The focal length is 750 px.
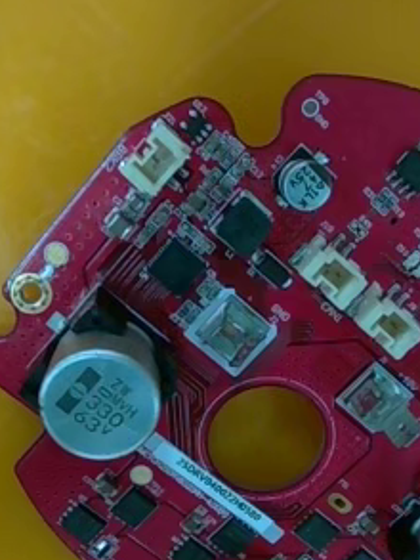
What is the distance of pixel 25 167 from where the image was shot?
111 millimetres

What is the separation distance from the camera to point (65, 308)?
0.108 metres

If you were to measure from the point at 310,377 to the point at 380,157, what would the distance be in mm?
32

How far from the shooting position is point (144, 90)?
0.113m

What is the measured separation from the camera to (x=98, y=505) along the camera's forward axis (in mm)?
118

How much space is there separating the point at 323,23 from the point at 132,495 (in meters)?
0.076

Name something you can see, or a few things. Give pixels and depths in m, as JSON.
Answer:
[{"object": "board", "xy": [273, 379], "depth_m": 0.113}]

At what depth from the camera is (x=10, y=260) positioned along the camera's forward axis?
113 millimetres

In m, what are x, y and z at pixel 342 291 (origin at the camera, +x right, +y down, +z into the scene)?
(0.018, 0.002, 0.103)

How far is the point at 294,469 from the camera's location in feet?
0.406

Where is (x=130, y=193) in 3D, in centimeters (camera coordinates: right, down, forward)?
(-1.1, -1.1, 10.4)

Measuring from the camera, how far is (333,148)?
105 mm

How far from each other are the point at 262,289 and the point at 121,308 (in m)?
0.020

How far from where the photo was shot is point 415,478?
0.389 ft

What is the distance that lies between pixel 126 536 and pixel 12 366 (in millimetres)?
34
